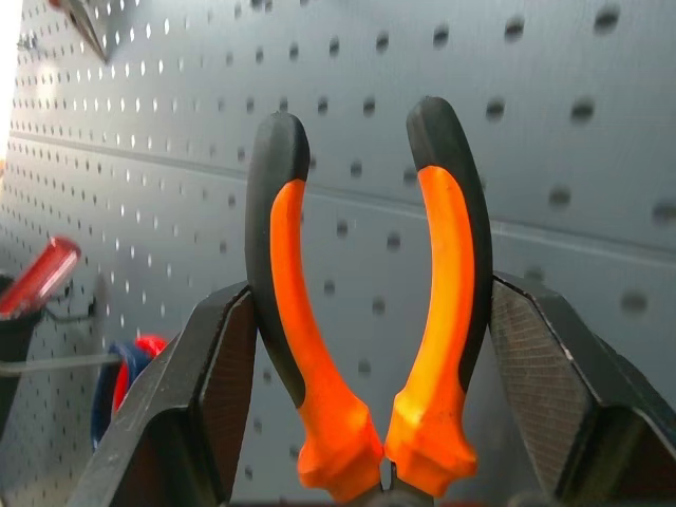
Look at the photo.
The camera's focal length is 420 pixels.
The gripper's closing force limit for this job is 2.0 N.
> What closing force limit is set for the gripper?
2.0 N
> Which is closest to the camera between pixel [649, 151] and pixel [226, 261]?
Pixel [649, 151].
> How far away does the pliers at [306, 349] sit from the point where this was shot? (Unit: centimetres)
~8.5 centimetres.
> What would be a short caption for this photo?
Gripper at a tool pegboard
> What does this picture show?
A pair of pliers with orange and black handles sits between two dark gripper fingers in front of a grey perforated board.
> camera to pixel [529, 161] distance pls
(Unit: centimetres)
~11.9 centimetres.
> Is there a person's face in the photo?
No, there is no face in view.
